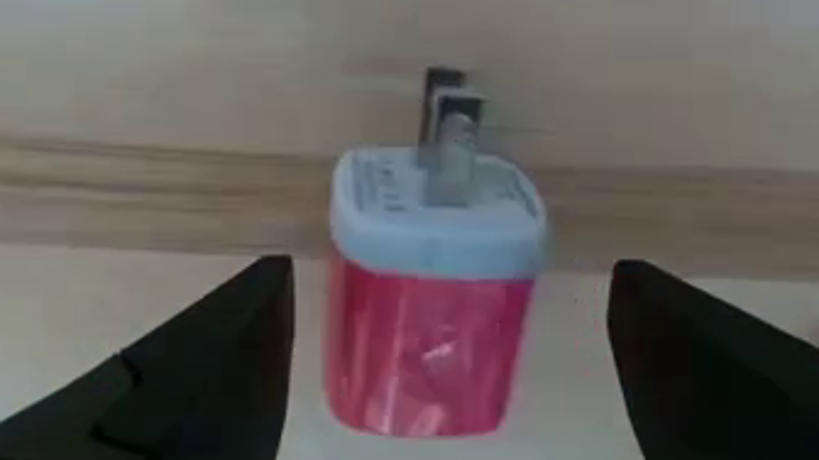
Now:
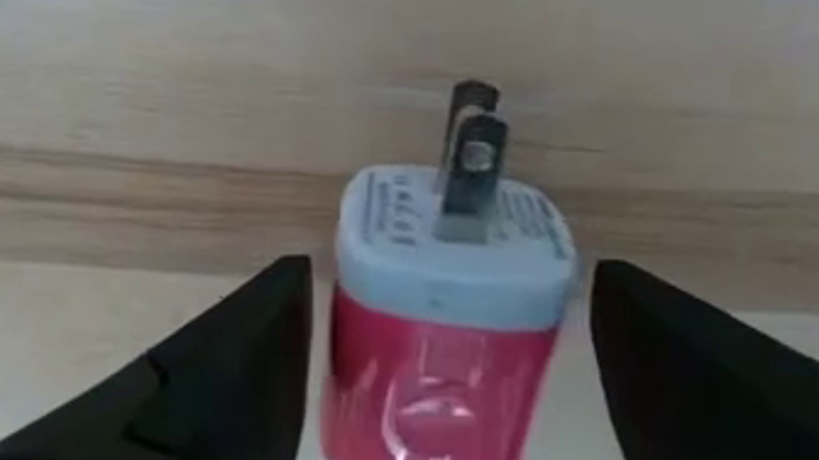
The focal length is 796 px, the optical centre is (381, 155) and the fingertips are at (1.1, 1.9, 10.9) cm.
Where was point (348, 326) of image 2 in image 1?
[347, 286]
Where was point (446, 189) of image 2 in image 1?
[428, 163]
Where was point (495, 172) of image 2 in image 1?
[473, 145]
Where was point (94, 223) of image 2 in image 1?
[95, 207]
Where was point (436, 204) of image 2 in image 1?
[420, 176]
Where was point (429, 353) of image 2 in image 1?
[420, 307]
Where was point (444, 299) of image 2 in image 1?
[433, 256]
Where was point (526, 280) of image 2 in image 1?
[506, 236]
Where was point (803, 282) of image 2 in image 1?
[742, 248]
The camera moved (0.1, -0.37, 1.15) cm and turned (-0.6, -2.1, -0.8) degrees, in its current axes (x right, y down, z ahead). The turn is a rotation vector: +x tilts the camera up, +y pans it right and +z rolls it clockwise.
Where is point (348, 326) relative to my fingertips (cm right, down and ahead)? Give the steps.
Same point in image 1: (347, 286)
Lens distortion: small
Without the rotation = (347, 286) rotated by (0.6, 2.1, 0.8) degrees = (374, 277)
Shift in y = 277 - 326 = -49 px
Pixels from centre = 277 - 155 = 122 px
Depth = (focal length × move down - pixels from centre × move ahead) / shift = (796 × (-0.37) - 122 × 1.15) / (-49) = (-294.52 - 140.3) / (-49) = -434.82 / (-49) = 8.9 cm
Right of the camera = (x - centre x) × depth / focal length = (348 - 381) × 8.9 / 796 = -0.4 cm
Down from the camera = (y - centre y) × depth / focal length = (326 - 155) × 8.9 / 796 = 1.9 cm
From the fingertips = (right, down, depth) - fingertips = (-0.4, 1.9, 8.9) - (1.1, 1.9, 10.9) = (-1.5, 0.0, -2.0) cm
Between the fingers? yes
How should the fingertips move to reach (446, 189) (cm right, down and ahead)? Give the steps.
Same point in image 1: (428, 163)
Lens distortion: small
Without the rotation = (428, 163) rotated by (0.6, 2.1, 0.8) degrees = (457, 156)
Shift in y = 156 - 189 = -33 px
Pixels from centre = 156 - 155 = 1 px
Depth = (focal length × move down - pixels from centre × move ahead) / shift = (796 × (-0.37) - 1 × 1.15) / (-33) = (-294.52 - 1.15) / (-33) = -295.67 / (-33) = 9.0 cm
Right of the camera = (x - centre x) × depth / focal length = (446 - 381) × 9.0 / 796 = 0.7 cm
Down from the camera = (y - centre y) × depth / focal length = (189 - 155) × 9.0 / 796 = 0.4 cm
From the fingertips = (right, down, depth) - fingertips = (0.7, 0.4, 9.0) - (1.1, 1.9, 10.9) = (-0.4, -1.5, -1.9) cm
Between the fingers? no
